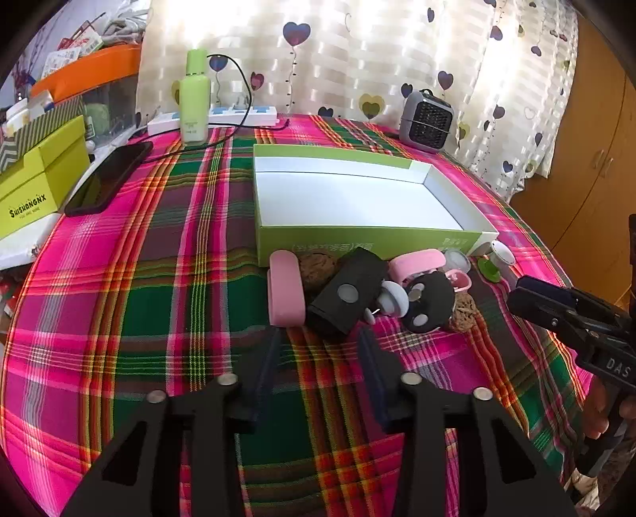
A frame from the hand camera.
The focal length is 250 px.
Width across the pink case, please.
0.8 inches
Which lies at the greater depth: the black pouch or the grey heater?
the grey heater
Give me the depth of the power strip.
13.8 inches
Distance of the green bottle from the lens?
9.8 inches
